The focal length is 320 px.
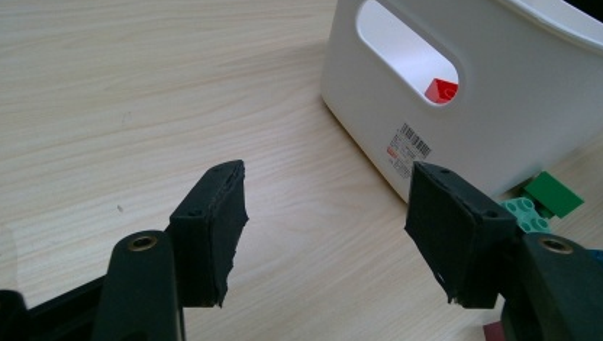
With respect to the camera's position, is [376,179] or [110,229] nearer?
[110,229]

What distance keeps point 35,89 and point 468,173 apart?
0.321 m

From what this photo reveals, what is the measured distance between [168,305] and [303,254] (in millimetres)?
157

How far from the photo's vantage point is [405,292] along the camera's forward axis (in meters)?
0.200

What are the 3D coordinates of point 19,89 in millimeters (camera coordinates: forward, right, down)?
(245, -221, -64)

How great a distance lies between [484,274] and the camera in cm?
7.4

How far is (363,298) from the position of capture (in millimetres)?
194

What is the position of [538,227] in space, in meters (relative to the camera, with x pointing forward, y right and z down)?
(0.222, 0.169, 0.040)

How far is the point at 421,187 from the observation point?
0.097 m

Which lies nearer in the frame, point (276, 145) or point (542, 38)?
point (542, 38)

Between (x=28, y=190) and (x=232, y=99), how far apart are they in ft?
0.514

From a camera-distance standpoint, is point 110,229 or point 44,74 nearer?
point 110,229

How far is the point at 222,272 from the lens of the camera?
0.256 feet

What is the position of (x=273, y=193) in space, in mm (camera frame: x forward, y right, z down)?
(227, -20, 17)

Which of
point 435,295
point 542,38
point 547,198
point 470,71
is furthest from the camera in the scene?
point 547,198

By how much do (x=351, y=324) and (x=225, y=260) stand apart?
0.133 m

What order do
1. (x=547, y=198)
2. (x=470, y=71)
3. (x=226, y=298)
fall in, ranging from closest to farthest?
(x=470, y=71) → (x=226, y=298) → (x=547, y=198)

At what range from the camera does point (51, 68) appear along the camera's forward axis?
264 millimetres

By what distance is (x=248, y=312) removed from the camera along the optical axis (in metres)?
0.178

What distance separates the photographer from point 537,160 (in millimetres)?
176

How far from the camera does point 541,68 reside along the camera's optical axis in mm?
126

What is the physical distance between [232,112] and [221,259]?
0.681 feet

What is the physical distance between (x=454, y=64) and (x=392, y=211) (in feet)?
0.378
